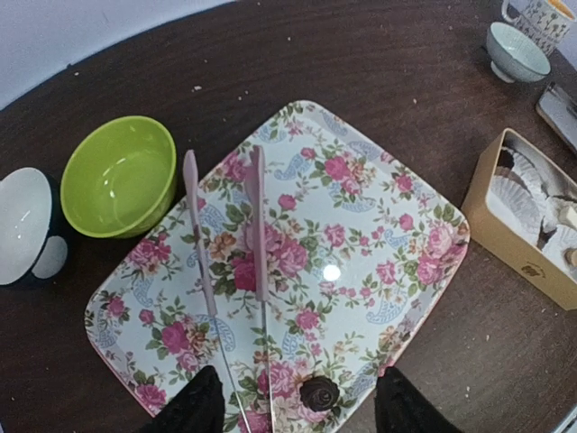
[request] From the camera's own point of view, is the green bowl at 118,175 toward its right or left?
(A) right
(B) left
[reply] B
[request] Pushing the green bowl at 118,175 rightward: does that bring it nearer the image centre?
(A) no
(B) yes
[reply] B
